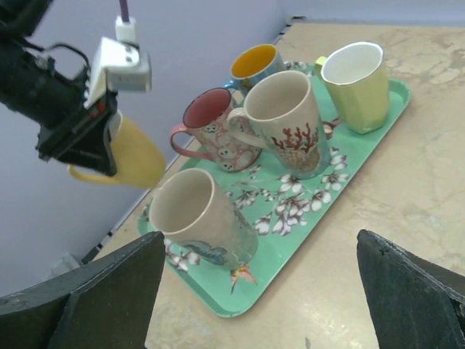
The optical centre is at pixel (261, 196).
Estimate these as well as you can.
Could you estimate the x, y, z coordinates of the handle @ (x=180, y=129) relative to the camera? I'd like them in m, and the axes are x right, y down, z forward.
(-0.127, -0.105, 0.548)
